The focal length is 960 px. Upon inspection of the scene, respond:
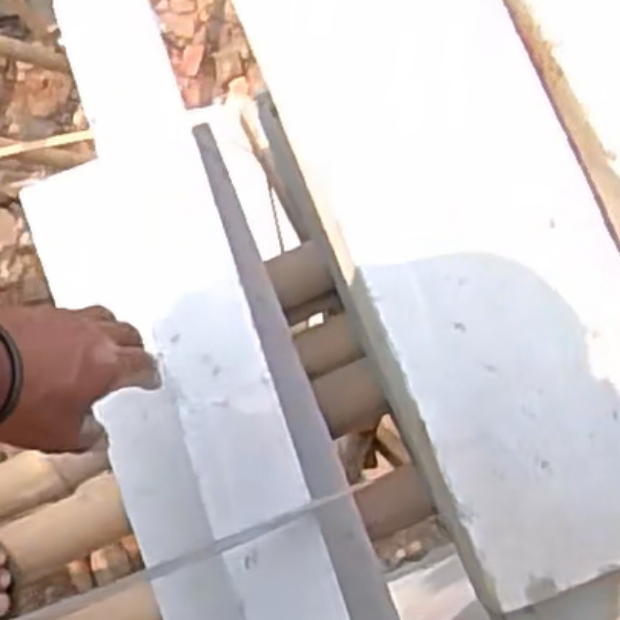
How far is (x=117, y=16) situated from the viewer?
79.6cm

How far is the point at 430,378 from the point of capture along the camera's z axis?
757 millimetres

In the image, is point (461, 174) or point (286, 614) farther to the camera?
point (461, 174)

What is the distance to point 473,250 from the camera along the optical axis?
78.4cm

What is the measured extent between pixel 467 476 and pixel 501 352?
4.05 inches

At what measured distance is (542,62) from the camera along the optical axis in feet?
2.799

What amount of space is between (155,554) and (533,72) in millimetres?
555

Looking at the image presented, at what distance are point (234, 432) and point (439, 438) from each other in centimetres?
16.5

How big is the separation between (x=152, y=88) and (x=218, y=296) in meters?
0.217

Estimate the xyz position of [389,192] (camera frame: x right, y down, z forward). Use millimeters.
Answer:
(64, -95, 788)

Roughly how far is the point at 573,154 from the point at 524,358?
0.191 metres

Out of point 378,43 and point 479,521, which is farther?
point 378,43

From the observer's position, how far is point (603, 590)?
31.62 inches

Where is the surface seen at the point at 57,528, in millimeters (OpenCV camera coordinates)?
(-253, 219, 943)

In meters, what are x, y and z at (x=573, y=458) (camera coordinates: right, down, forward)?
(0.204, 0.116, 0.752)

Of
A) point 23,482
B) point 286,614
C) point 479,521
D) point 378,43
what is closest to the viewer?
point 286,614

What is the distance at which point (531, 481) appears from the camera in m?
0.742

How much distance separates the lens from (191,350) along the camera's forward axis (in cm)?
70.6

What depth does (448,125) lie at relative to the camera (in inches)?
31.80

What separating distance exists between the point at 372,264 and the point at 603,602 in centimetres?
34.2

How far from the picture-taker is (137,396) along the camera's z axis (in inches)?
35.68

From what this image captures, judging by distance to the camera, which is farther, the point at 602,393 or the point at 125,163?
the point at 125,163

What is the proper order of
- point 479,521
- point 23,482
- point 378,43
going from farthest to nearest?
point 23,482, point 378,43, point 479,521
